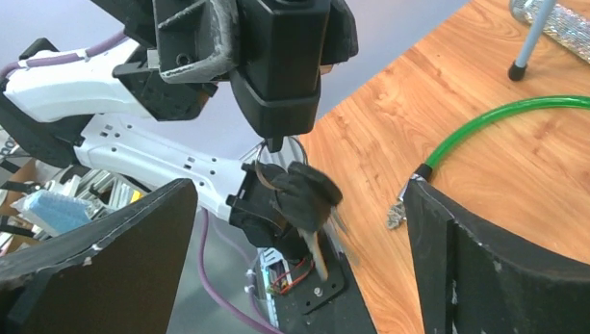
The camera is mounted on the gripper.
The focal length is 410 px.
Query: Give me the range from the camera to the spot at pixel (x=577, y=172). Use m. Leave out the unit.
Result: 0.409
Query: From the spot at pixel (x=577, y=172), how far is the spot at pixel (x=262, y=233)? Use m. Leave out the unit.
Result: 0.348
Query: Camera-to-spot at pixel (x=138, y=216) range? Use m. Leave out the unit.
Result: 0.108
